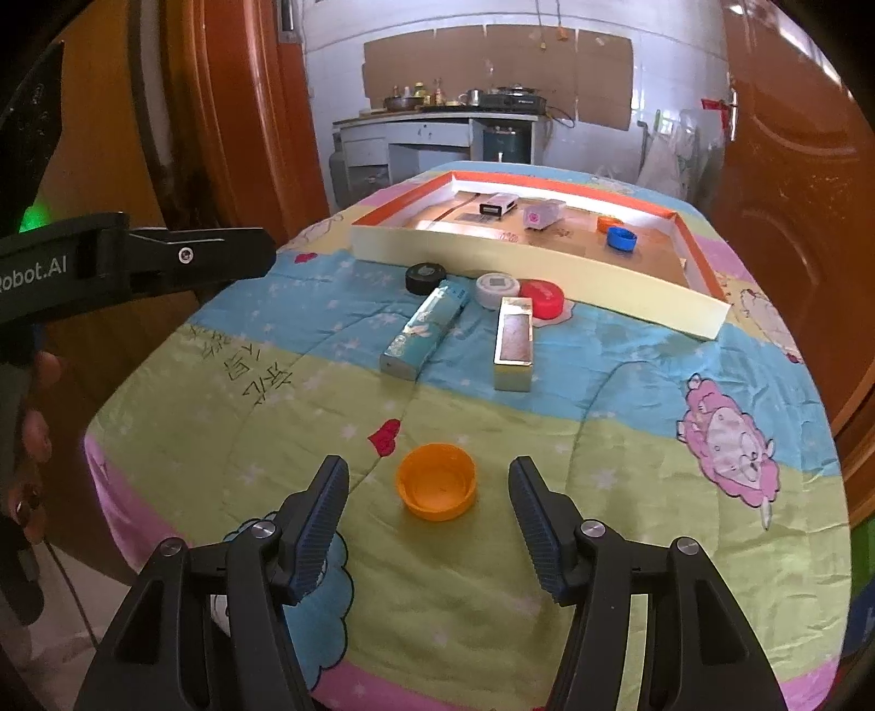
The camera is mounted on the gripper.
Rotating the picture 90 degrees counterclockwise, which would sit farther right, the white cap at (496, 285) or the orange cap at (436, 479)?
the orange cap
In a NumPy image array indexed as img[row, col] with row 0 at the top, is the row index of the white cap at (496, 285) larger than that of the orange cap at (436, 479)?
no
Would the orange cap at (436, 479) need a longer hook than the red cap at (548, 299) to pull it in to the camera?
no
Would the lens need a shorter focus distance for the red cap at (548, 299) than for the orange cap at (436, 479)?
no
